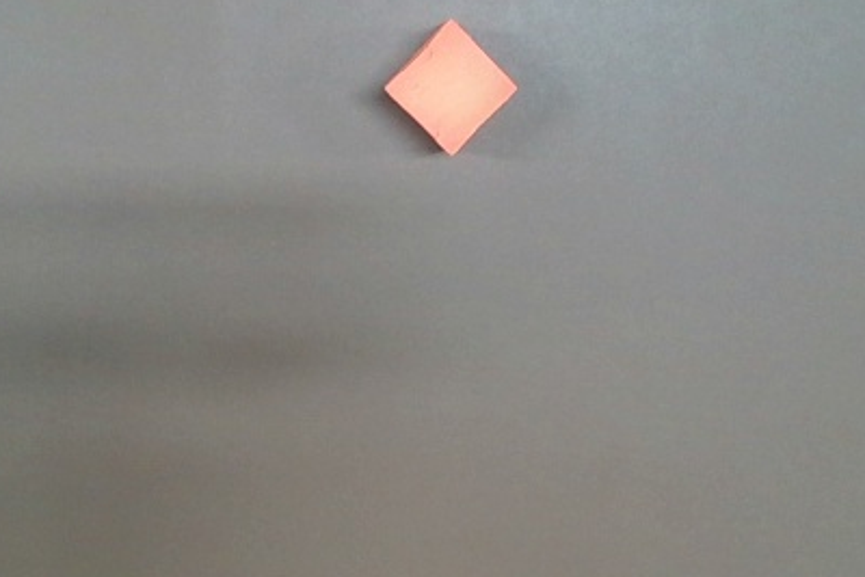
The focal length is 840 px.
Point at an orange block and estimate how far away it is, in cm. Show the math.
Pixel: (448, 85)
Edges: (418, 53), (485, 121)
Apparent span = sqrt((485 - 418)^2 + (121 - 53)^2) = 95 px
Real span ≈ 5.9 cm
Distance from the camera = focal length * real span / apparent span = 840 * 5.9 / 95 = 52.2 cm
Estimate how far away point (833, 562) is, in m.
0.665
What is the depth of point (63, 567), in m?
0.678
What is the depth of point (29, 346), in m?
0.632
